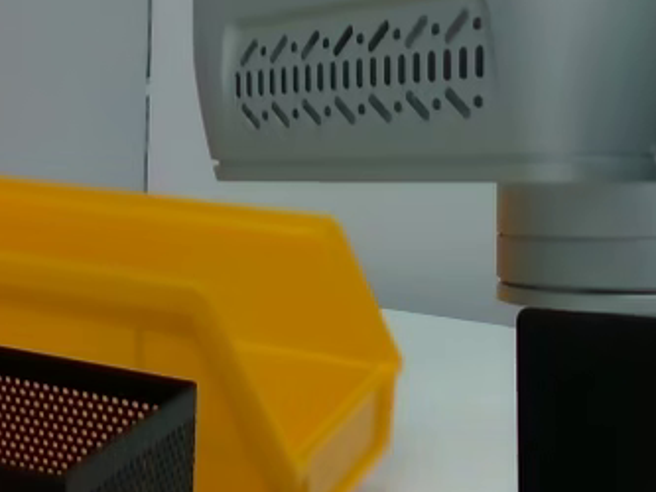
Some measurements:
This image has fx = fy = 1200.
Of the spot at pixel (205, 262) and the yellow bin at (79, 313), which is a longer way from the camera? The spot at pixel (205, 262)
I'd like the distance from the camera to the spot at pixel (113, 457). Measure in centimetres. Around 28.0 centimetres
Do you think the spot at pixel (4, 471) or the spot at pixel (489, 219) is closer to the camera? The spot at pixel (4, 471)
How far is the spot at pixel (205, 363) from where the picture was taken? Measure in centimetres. Around 39.4 centimetres
